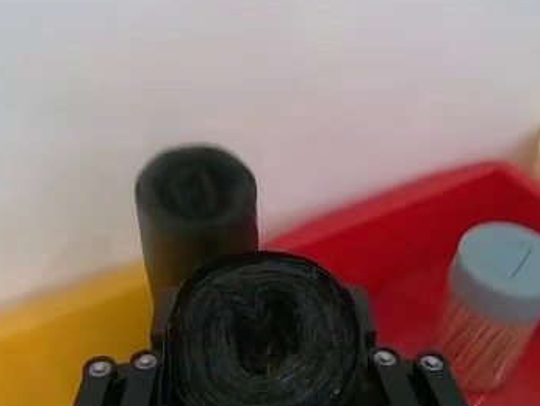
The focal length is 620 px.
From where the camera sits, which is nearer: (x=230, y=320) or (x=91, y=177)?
(x=230, y=320)

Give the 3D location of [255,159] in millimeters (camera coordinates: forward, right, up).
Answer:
(315, -7, 22)

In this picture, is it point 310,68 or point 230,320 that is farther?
point 310,68

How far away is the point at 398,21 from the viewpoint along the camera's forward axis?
31.5 centimetres

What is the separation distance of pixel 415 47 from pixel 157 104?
14.1 cm

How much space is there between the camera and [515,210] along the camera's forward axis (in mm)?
385

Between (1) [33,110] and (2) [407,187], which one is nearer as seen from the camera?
(1) [33,110]

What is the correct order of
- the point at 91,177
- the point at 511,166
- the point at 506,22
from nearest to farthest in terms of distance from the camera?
the point at 91,177
the point at 506,22
the point at 511,166

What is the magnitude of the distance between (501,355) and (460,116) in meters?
0.143

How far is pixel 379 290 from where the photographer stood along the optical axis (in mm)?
397

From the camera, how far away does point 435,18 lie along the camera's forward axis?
32.6cm

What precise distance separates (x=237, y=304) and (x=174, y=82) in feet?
0.487

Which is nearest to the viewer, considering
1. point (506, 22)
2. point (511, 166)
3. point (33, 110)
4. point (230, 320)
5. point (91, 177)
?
point (230, 320)

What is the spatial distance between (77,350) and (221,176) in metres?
0.147

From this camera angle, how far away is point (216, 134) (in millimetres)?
297

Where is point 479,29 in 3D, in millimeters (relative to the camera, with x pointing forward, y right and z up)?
(346, 113, 93)

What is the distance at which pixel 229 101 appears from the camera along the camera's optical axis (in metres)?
0.291

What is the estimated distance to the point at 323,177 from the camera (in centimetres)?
34.8

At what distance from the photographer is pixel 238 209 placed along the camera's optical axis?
20.7 centimetres

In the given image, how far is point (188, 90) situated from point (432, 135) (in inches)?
6.47

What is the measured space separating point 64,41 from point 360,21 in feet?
0.458

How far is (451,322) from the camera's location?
0.324 meters

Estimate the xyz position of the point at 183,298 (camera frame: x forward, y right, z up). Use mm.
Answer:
(153, -22, -24)
